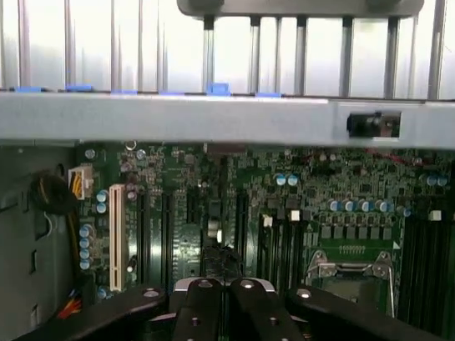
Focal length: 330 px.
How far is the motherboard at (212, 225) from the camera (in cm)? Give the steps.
Physical size ≈ 27.4 cm
Edge pixels: (79, 221), (404, 232)
Size in pixels = √((404 − 79)² + (232 − 221)²) = 325 px
Distance = focal length × physical size / size in pixels = 330 × 27.4 / 325 = 27.8 cm
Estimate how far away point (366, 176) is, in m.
0.27
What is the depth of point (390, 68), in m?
0.29
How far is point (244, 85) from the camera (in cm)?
28.5
